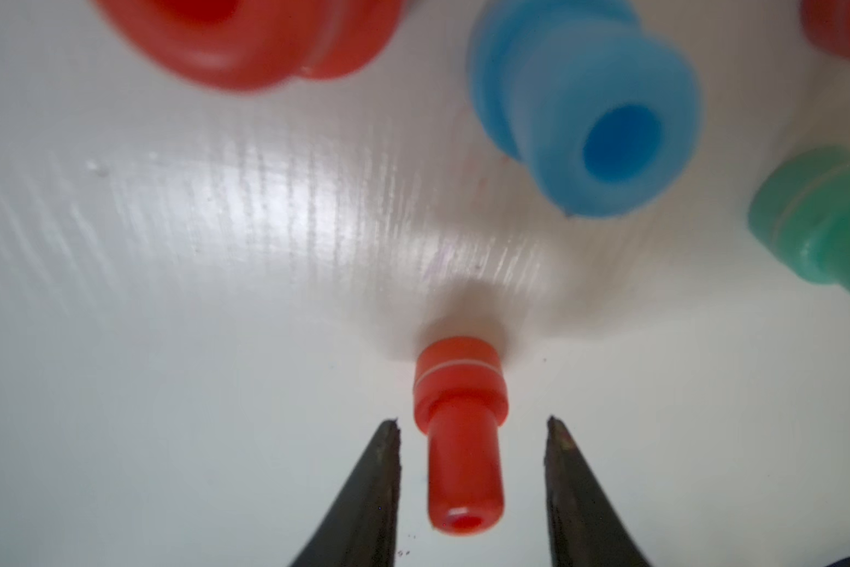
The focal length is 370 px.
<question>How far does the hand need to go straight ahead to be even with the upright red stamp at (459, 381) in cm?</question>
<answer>Approx. 0.7 cm</answer>
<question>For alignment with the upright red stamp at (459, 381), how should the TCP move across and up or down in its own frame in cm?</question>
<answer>Left by 0.4 cm, up by 1.4 cm</answer>
